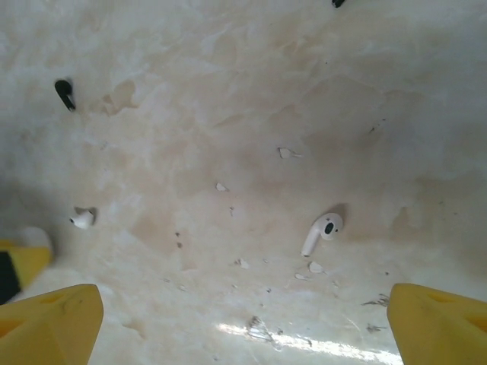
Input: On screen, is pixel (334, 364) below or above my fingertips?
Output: Below
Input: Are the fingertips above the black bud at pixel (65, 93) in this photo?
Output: No
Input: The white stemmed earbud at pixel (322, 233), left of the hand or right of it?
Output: Right
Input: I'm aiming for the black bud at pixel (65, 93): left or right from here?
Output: Left
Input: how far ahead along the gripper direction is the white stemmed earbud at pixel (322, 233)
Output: About 7.0 cm
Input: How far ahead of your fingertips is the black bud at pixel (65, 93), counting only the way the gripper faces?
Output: About 22.4 cm
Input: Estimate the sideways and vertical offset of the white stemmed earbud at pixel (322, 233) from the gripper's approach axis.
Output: 4.3 cm to the right; 2.4 cm down
